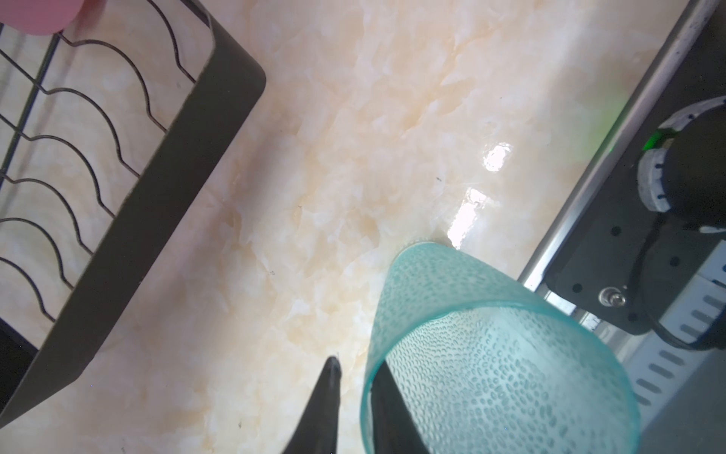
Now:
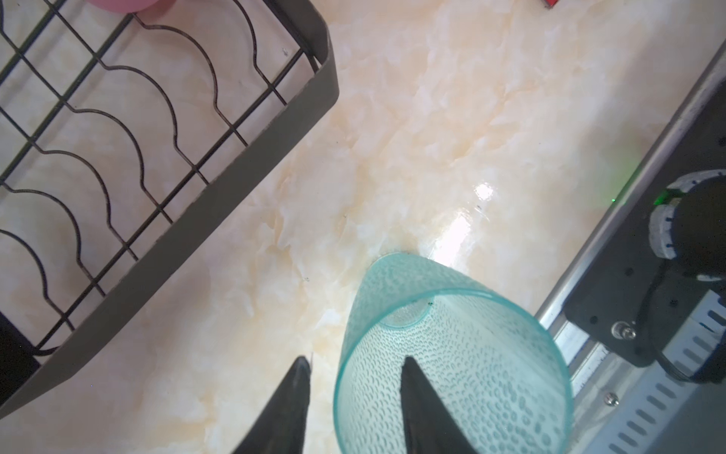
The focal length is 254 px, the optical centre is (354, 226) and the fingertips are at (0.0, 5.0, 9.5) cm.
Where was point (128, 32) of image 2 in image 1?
[63, 53]
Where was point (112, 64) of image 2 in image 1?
[50, 88]
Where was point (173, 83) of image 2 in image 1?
[118, 96]
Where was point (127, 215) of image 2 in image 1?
[95, 231]
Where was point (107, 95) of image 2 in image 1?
[55, 120]
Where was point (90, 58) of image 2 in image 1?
[32, 86]
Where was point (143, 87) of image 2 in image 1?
[83, 105]
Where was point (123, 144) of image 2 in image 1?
[78, 164]
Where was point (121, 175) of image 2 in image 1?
[84, 194]
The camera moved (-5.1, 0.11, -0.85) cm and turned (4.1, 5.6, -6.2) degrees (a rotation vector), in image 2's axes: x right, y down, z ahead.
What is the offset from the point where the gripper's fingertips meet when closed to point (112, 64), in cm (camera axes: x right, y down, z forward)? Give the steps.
Match in image 1: (50, 88)
Lens distortion: small
Corrected for the turn = (50, 88) rotated by (-4.1, -5.6, 6.2) degrees = (16, 59)
Disparity in x = 16 - 112 = -96 px
Pixels from centre = 16 - 354 = -338 px
Depth = (focal length * move right - pixels from centre * move ahead) / disparity = (254 * (-5.1) - (-338) * (-0.85)) / (-96) = (-1295.4 - 287.3) / (-96) = -1582.7 / (-96) = 16.5 cm
Right of the camera ~ -15.8 cm
Down from the camera ~ -9.9 cm
Offset = (right, down, depth) - fingertips = (-15.8, -9.9, 16.5) - (0.0, 5.0, 9.5) = (-15.8, -14.9, 7.0) cm
Would the fingertips close on that exact spot? no
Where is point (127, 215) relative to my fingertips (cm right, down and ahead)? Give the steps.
Match in image 1: (95, 231)
Lens distortion: small
Corrected for the turn = (95, 231) rotated by (-4.1, -5.6, 6.2) degrees = (39, 218)
Disparity in x = 39 - 127 = -88 px
Pixels from centre = 39 - 354 = -315 px
Depth = (focal length * move right - pixels from centre * move ahead) / disparity = (254 * (-5.1) - (-315) * (-0.85)) / (-88) = (-1295.4 - 267.75) / (-88) = -1563.15 / (-88) = 17.8 cm
Right of the camera = (x - centre x) * depth / focal length = (127 - 354) * 17.8 / 254 = -15.9 cm
Down from the camera = (y - centre y) * depth / focal length = (215 - 226) * 17.8 / 254 = -0.8 cm
Offset = (right, down, depth) - fingertips = (-15.9, -0.8, 17.8) - (0.0, 5.0, 9.5) = (-15.9, -5.8, 8.3) cm
Would the fingertips close on that exact spot? no
